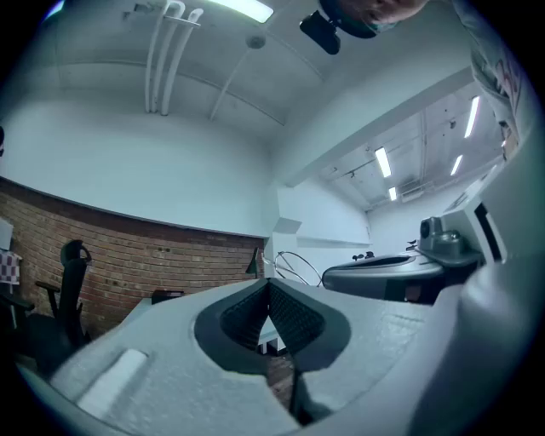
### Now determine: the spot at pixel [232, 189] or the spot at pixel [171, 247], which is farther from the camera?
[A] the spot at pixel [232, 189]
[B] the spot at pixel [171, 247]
[A] the spot at pixel [232, 189]

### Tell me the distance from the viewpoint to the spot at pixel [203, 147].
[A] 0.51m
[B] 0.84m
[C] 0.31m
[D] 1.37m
[D] 1.37m

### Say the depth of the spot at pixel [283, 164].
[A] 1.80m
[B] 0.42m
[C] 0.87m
[A] 1.80m

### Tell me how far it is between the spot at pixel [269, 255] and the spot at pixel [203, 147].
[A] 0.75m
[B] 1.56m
[B] 1.56m

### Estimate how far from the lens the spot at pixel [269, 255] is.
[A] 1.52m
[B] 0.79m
[A] 1.52m

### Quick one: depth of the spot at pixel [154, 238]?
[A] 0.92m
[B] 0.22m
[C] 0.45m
[A] 0.92m

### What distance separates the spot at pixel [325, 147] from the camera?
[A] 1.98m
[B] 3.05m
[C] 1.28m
[C] 1.28m

